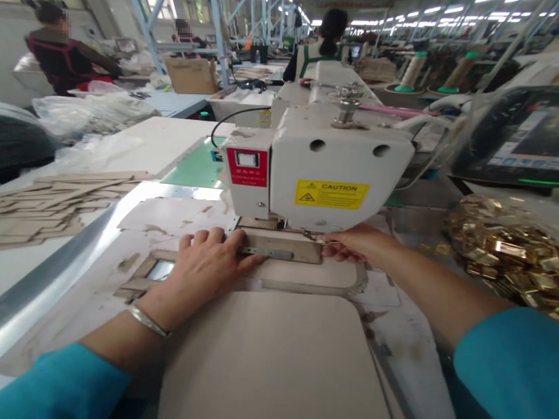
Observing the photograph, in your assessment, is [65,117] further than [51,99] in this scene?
No

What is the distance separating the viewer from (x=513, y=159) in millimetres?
282

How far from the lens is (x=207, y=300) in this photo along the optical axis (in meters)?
0.25

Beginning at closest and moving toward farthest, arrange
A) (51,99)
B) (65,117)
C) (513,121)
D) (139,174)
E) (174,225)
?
(513,121), (174,225), (139,174), (65,117), (51,99)

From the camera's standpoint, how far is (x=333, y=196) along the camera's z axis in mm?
207

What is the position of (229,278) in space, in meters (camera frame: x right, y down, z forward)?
(-0.063, 0.114, 0.280)

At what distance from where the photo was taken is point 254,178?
207mm

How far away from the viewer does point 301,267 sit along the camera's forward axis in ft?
1.10

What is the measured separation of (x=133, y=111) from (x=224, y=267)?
3.605 ft

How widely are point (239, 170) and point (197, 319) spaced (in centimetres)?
22.7

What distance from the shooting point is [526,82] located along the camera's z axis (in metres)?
0.43

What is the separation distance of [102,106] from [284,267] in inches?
43.39

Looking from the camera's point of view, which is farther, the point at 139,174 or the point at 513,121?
the point at 139,174

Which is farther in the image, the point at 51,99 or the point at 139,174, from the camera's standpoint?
the point at 51,99

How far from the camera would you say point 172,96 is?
1454 millimetres

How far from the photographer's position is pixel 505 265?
351 mm

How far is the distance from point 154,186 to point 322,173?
0.45 m

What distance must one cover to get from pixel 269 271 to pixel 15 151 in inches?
35.70

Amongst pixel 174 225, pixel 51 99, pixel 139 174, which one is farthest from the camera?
pixel 51 99

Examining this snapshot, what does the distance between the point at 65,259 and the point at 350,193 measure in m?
0.49

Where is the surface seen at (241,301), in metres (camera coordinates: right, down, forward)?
(-0.046, 0.147, 0.272)

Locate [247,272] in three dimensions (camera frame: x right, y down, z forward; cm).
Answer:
(-4.6, 12.0, 32.0)

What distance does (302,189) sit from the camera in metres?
0.20
